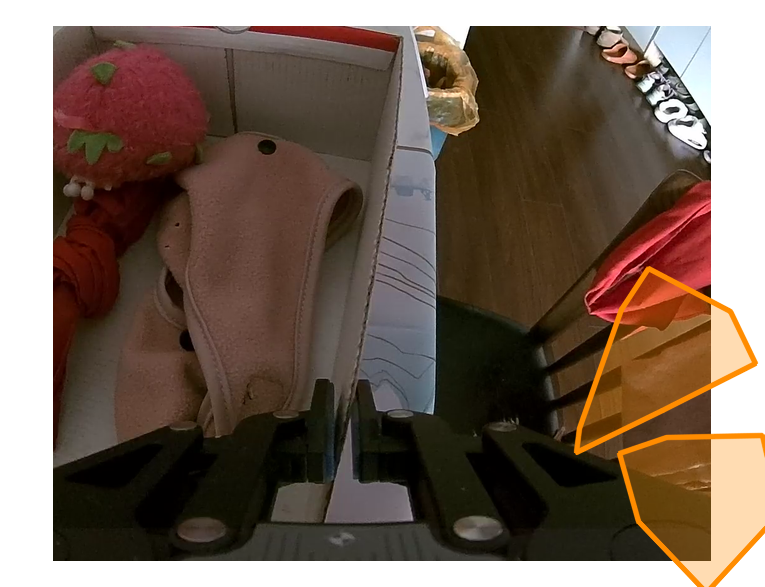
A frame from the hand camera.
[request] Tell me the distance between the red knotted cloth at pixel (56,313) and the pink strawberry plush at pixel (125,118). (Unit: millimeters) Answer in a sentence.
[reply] I get 103mm.
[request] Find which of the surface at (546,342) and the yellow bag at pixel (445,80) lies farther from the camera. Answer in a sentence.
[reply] The yellow bag at pixel (445,80) lies farther out.
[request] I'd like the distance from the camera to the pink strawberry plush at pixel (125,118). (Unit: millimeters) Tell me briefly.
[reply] Roughly 196mm from the viewpoint.
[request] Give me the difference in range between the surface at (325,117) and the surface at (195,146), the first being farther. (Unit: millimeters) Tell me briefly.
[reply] Close to 48mm.
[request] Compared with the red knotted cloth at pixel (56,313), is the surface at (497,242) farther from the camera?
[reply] yes
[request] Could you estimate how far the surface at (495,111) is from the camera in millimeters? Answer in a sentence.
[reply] I'd estimate 1543mm.
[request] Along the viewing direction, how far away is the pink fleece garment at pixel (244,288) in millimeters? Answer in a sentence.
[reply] It's roughly 222mm from the lens.
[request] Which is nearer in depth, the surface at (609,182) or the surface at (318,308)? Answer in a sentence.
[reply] The surface at (318,308) is nearer the lens.
